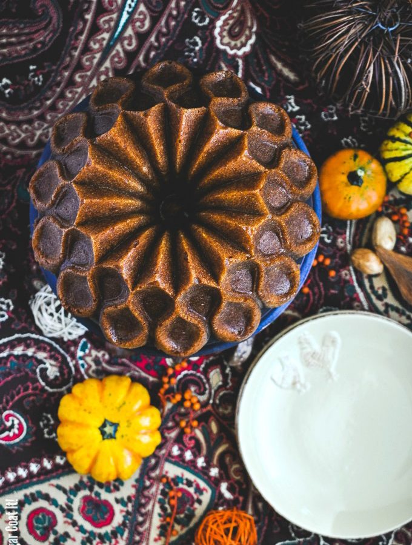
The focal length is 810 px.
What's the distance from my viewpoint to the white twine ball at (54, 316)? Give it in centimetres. 79.4 centimetres, roughly.
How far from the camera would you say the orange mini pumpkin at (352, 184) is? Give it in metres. About 0.762 metres from the camera.
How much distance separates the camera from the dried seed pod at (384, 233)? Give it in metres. Roughly 0.800 metres.
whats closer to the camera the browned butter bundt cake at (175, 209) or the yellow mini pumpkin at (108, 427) The browned butter bundt cake is nearer the lens.
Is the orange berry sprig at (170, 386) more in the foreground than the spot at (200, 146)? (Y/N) N.
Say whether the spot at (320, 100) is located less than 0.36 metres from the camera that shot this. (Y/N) N.
